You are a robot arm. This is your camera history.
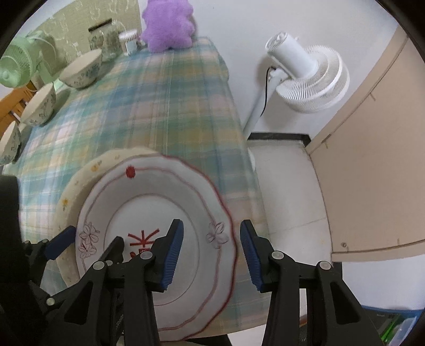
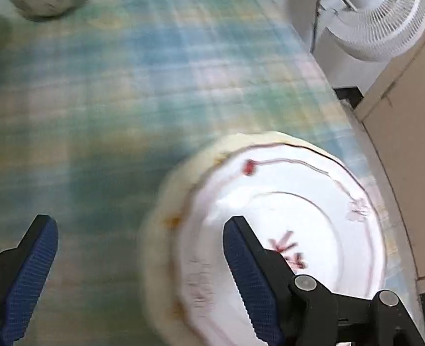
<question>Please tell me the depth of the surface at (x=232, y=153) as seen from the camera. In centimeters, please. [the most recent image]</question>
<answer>24.5</answer>
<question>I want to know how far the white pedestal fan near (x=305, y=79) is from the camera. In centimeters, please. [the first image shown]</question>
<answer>36.7</answer>
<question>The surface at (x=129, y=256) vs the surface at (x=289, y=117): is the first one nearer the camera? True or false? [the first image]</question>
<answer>True</answer>
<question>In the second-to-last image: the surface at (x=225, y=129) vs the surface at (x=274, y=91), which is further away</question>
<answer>surface at (x=274, y=91)</answer>
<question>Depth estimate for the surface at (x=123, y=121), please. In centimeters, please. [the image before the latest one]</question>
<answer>23.1</answer>
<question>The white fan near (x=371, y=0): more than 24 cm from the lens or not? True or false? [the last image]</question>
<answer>True</answer>
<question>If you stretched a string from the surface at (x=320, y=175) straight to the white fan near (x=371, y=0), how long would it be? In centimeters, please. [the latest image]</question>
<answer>50.9</answer>
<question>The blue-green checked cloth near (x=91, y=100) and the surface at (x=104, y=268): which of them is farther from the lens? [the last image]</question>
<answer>blue-green checked cloth near (x=91, y=100)</answer>
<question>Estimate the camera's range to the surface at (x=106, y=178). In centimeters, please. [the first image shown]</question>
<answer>12.9</answer>
